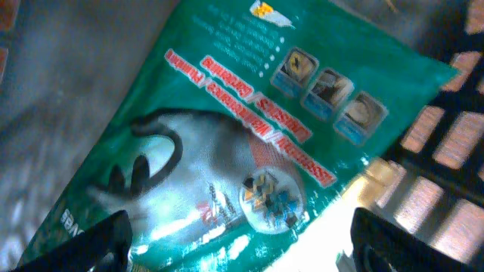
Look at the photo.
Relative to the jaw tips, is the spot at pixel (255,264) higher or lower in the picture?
Lower
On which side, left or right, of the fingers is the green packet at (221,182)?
Left
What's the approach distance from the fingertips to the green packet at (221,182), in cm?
3.5 centimeters
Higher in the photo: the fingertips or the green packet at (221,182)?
The green packet at (221,182)
